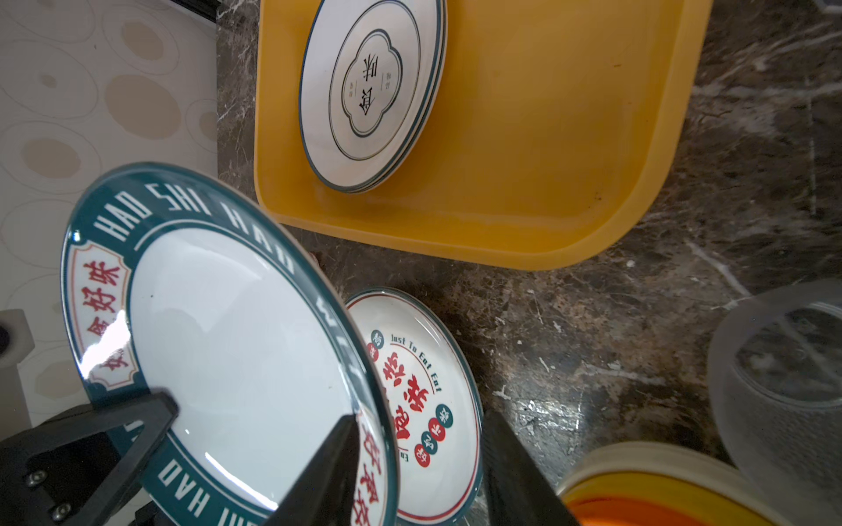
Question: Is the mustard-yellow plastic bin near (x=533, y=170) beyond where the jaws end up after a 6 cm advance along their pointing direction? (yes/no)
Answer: Yes.

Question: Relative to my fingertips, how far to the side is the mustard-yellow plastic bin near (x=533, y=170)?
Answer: 80 mm right.

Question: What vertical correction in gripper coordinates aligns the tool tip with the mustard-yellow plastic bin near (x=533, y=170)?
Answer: 48 mm up.

